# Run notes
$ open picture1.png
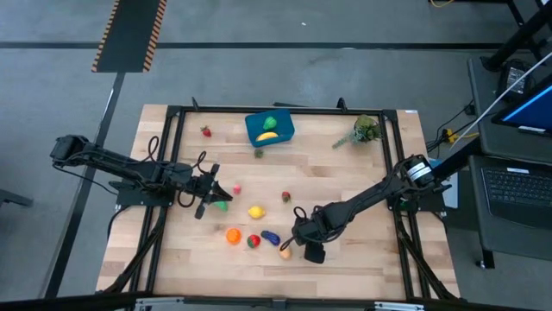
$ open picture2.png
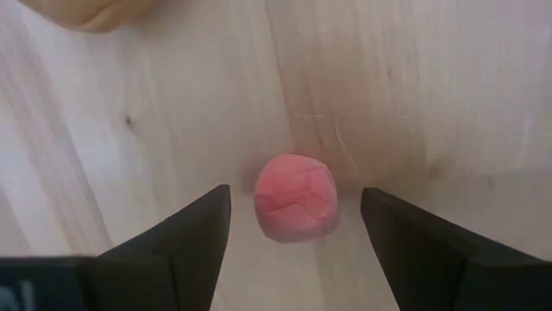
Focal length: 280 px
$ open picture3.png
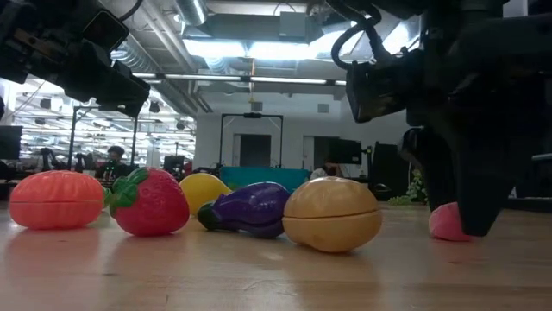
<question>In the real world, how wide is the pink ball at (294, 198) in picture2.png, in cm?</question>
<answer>2.6cm</answer>
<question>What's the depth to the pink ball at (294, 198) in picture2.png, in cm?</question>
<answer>8.6cm</answer>
